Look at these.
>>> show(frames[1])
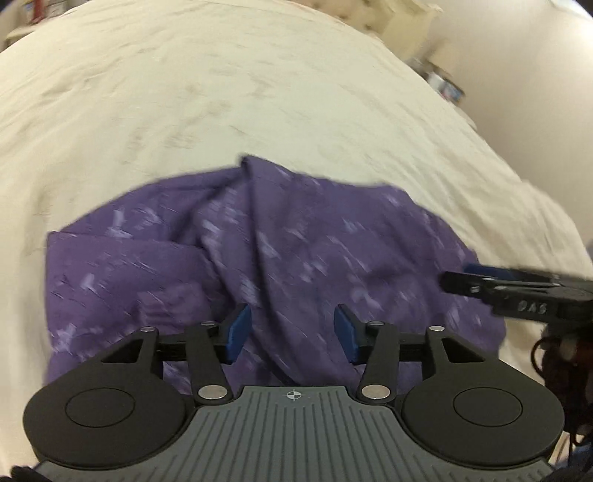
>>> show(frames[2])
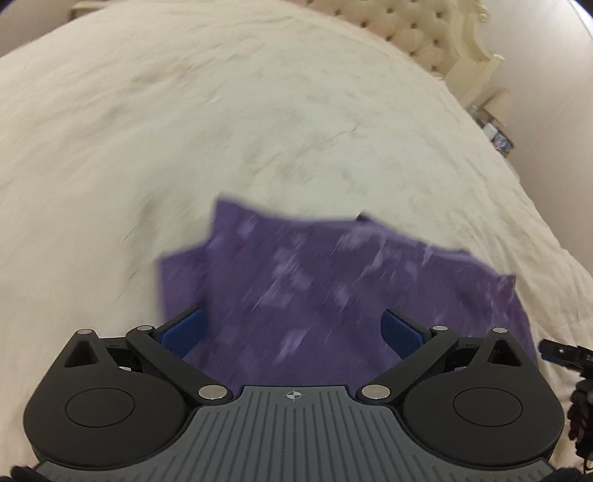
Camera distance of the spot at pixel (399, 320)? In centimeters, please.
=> Close to 12.1 cm.
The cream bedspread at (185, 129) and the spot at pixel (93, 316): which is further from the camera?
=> The cream bedspread at (185, 129).
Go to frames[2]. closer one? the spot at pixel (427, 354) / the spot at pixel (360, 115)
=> The spot at pixel (427, 354) is nearer the lens.
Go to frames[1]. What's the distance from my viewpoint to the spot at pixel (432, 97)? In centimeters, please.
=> Close to 81.9 cm.
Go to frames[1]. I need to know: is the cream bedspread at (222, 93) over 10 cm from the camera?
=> Yes
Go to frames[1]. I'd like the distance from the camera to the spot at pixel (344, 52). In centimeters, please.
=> I'd estimate 73.2 cm.
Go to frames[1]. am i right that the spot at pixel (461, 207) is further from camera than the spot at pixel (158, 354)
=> Yes
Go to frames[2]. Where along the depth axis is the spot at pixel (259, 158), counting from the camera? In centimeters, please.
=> 30.1 cm or so.
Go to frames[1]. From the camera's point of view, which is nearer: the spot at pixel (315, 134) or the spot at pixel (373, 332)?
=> the spot at pixel (373, 332)
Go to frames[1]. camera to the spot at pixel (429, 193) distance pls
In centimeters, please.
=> It's about 39.8 cm away.
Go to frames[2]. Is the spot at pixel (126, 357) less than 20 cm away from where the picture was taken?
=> Yes
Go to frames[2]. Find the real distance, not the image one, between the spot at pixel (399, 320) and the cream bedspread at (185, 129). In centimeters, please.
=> The distance is about 28.6 cm.
